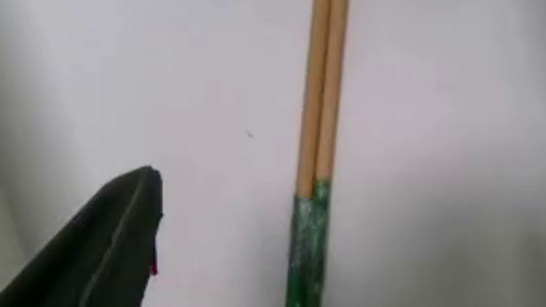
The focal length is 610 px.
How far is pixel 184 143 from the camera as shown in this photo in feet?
0.86

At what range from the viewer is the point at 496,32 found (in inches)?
10.17

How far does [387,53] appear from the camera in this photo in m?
0.26

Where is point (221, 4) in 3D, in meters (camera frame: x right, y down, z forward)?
(-0.020, -0.062, 0.267)

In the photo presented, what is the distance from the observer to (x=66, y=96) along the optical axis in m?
0.27

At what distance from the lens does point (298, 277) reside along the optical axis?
24.2 cm

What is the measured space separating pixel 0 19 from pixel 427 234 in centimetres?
19.6

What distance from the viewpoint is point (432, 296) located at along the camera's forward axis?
0.25 meters

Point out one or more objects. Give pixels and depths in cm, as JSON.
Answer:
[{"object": "chopsticks", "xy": [322, 92], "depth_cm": 25.7}]

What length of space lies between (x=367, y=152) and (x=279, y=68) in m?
0.05

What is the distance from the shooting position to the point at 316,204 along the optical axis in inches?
9.69

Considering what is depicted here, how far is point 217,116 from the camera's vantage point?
26.3 centimetres

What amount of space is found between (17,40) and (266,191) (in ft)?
0.39

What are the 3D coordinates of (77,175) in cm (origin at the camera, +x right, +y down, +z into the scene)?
(-7.9, 0.9, 26.1)

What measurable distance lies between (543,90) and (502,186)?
0.148ft
